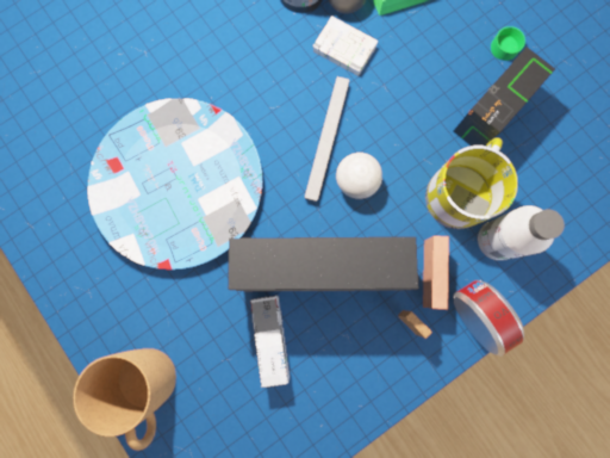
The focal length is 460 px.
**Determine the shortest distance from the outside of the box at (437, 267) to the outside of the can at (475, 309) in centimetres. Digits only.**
1.1

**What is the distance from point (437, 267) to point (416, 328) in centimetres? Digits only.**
7.5

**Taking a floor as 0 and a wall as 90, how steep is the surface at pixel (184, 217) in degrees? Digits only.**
0

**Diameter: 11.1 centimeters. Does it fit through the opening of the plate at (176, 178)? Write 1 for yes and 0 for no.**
1

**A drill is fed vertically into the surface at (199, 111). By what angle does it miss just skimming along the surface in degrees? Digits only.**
57

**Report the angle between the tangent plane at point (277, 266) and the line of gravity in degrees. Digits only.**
90

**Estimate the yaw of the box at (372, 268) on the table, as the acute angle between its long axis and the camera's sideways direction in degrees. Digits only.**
0

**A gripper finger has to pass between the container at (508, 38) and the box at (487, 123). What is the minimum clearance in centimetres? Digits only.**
2.3

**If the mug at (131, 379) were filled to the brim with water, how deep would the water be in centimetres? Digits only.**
9.9

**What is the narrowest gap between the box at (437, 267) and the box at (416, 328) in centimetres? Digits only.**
2.1

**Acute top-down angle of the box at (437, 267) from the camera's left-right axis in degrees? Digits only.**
86

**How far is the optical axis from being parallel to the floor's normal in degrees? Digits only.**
9

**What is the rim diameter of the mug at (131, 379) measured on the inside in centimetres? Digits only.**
7.6

